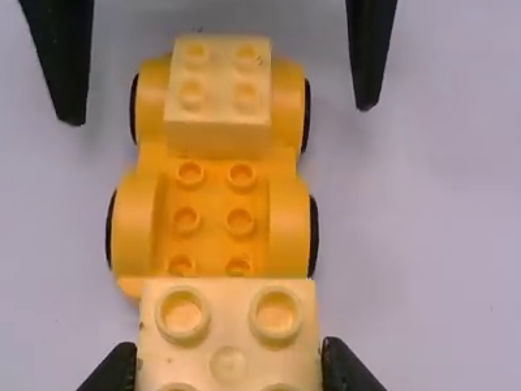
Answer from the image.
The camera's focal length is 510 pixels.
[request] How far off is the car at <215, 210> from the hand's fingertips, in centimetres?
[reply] approx 6 cm
